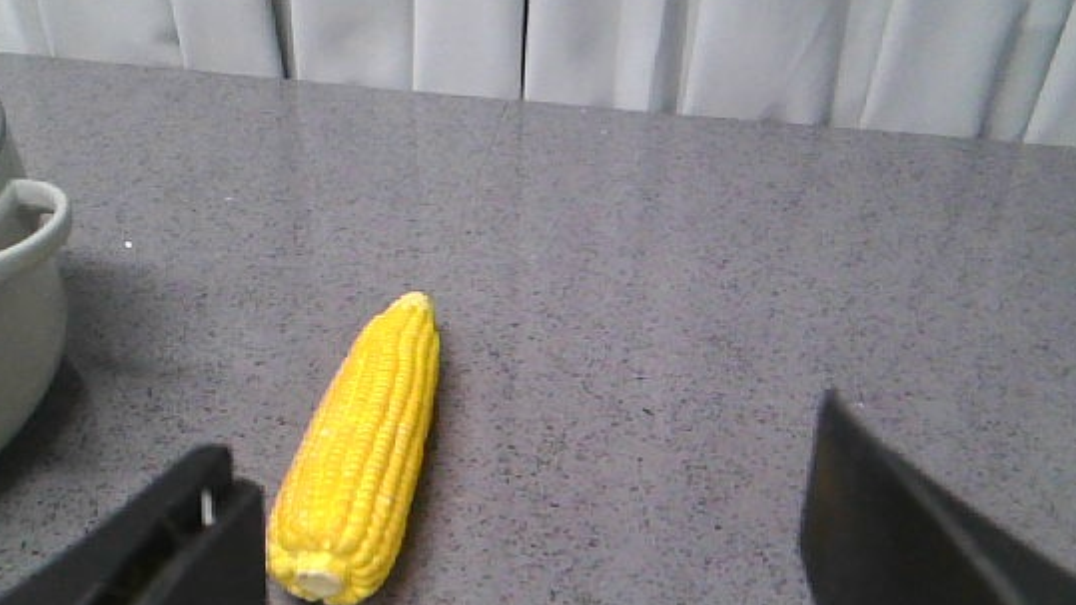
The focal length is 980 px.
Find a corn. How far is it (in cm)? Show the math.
Position in the image: (340, 516)
Edge pixels: (308, 427), (420, 464)
Apparent size = sqrt((420 - 308)^2 + (464 - 427)^2) = 118 px
Physical size: about 4.8 cm
Distance = focal length * physical size / apparent size = 980 * 4.8 / 118 = 39.9 cm
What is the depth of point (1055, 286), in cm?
58.9
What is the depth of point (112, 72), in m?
0.813
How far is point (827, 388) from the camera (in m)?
0.500
